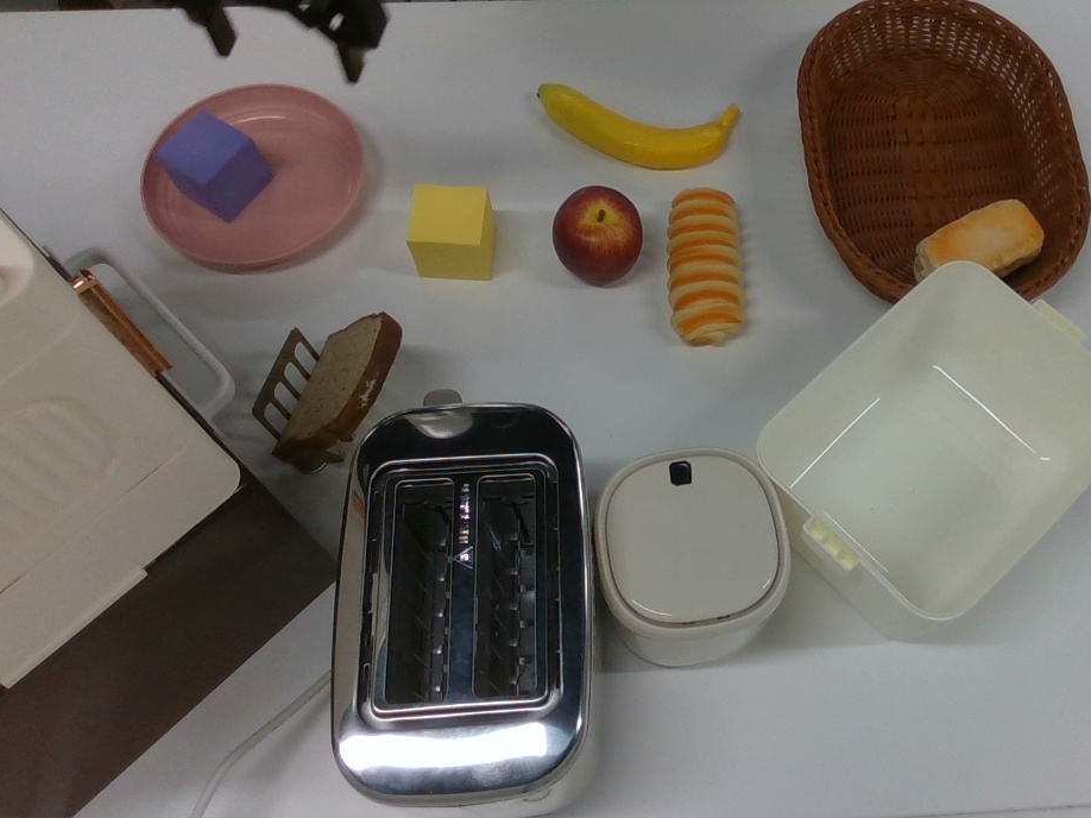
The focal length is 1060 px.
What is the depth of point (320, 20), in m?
0.68
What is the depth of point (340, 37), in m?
0.69
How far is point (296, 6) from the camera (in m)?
0.67
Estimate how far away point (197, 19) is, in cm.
70.3
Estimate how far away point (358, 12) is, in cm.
66.6
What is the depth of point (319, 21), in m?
0.68
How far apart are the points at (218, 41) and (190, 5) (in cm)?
3.6
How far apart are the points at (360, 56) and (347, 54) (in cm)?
1.0
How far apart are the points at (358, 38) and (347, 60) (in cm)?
3.1
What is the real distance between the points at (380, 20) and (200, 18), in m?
0.12
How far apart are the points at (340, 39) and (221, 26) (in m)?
0.10
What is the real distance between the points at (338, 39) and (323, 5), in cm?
2.2
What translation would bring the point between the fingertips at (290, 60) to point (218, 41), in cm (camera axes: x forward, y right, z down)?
-1.9, -4.2, -0.7
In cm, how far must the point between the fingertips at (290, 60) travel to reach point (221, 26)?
4.7
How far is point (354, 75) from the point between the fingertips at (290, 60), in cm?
5.1
